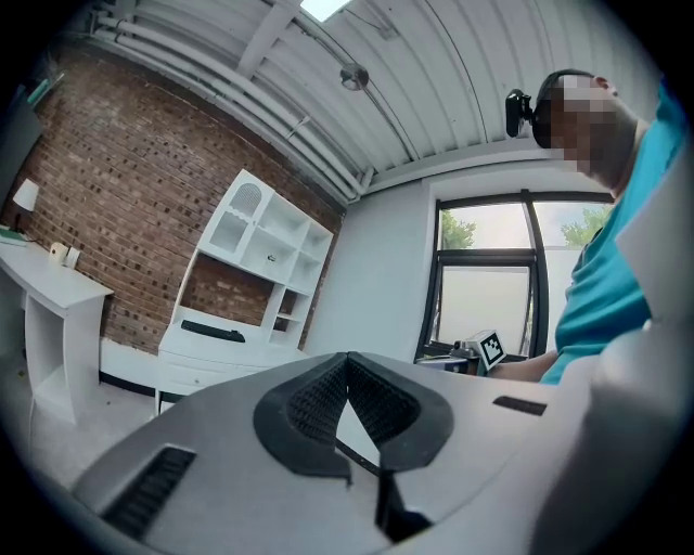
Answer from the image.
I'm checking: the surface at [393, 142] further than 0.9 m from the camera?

Yes

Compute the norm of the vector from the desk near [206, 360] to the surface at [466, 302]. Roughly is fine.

The desk near [206, 360] and the surface at [466, 302] sit about 1.9 m from each other.

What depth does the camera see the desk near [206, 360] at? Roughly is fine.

In this image, the depth of the desk near [206, 360] is roughly 0.6 m.

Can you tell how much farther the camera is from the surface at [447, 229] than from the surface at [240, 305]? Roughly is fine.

The range offset of the surface at [447, 229] beyond the surface at [240, 305] is 0.3 m.

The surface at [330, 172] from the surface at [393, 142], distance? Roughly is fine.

A straight line from the surface at [330, 172] to the surface at [393, 142] would be 0.8 m long.

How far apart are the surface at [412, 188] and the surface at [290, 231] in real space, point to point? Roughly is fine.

The direct distance between the surface at [412, 188] and the surface at [290, 231] works out to 1.4 m.

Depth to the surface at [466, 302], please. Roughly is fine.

The depth of the surface at [466, 302] is 1.3 m.

